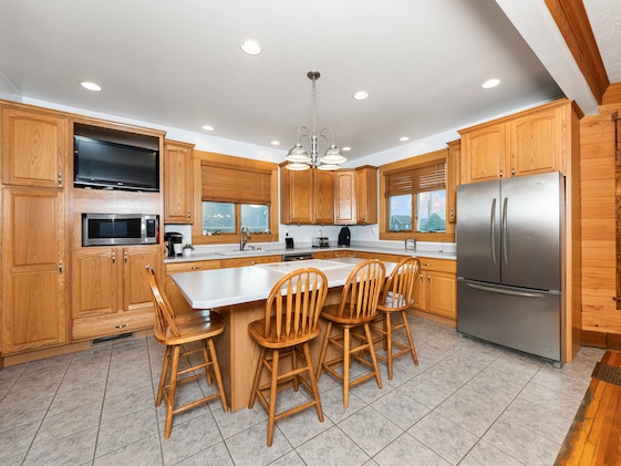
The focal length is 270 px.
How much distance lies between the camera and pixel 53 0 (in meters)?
1.73

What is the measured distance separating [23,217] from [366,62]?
11.3 ft

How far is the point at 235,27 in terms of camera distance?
6.27ft

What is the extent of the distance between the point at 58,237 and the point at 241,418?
255cm

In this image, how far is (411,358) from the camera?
8.61 feet

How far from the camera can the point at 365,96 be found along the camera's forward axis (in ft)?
9.44

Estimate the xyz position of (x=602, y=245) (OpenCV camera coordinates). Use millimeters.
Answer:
(2997, 122, 2669)

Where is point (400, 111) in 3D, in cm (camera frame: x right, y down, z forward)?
(109, -146, 322)

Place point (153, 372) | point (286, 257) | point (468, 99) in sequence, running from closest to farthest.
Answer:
point (153, 372) → point (468, 99) → point (286, 257)

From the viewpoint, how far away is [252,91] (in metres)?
2.78

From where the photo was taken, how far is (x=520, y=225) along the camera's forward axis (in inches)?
99.8

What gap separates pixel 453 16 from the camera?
1.76 metres

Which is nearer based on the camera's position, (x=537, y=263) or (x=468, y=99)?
(x=537, y=263)

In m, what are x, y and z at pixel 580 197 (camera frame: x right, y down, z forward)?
(2.87, -0.38, 2.77)

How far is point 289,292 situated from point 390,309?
1077mm

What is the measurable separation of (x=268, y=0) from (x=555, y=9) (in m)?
1.67

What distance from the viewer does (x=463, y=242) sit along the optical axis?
9.89ft

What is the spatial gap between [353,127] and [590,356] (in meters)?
3.61

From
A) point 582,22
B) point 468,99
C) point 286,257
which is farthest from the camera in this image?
point 286,257

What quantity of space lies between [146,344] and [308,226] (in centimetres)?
318

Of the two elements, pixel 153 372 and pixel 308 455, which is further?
pixel 153 372

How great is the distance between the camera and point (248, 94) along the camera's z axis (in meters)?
2.85
